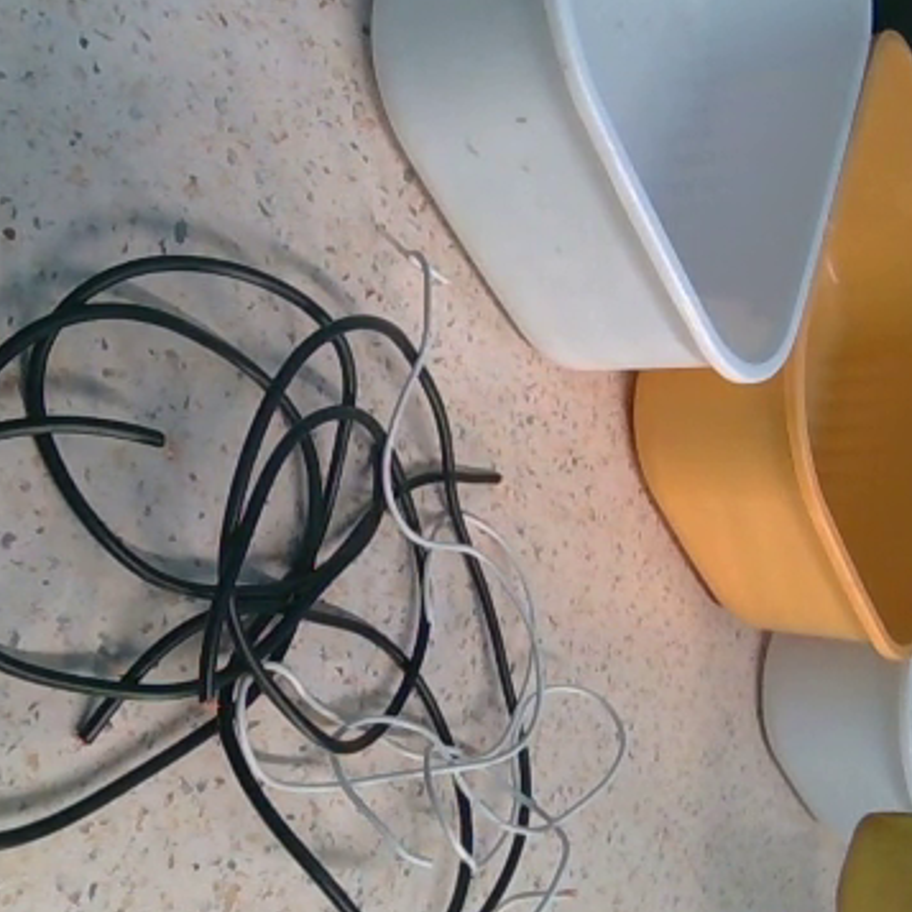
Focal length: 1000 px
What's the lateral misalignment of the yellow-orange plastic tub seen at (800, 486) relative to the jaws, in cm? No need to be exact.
For the yellow-orange plastic tub seen at (800, 486): 14 centimeters right.

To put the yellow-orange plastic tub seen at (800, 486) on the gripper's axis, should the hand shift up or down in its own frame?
To aim directly at the yellow-orange plastic tub seen at (800, 486), the end effector must shift, in its own frame, down.

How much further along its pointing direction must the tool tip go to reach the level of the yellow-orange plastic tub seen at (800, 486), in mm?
Roughly 213 millimeters.

